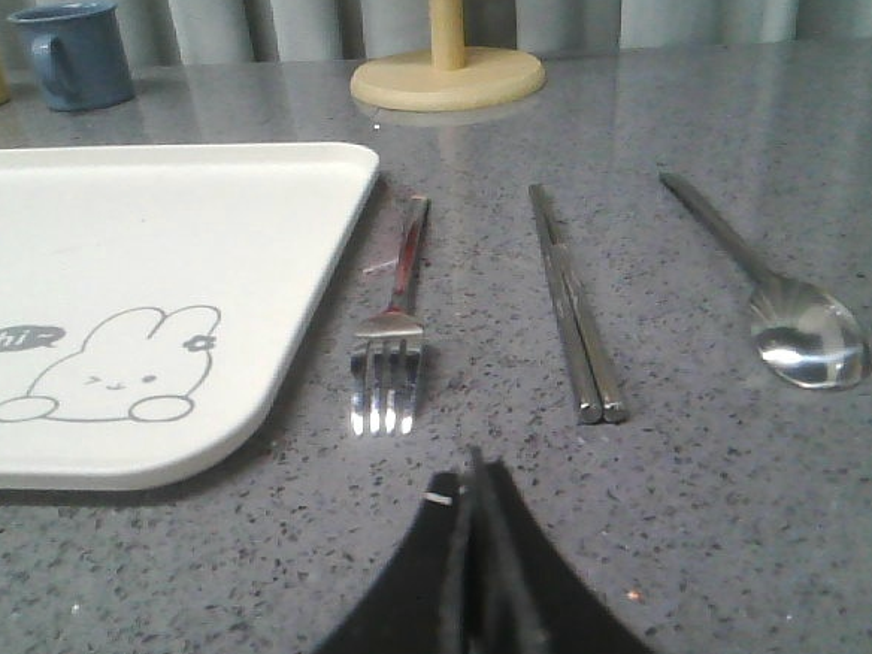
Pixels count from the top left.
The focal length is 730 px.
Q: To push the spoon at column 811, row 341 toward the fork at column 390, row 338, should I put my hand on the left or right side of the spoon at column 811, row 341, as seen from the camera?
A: right
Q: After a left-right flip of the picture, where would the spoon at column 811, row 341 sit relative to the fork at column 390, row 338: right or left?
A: left
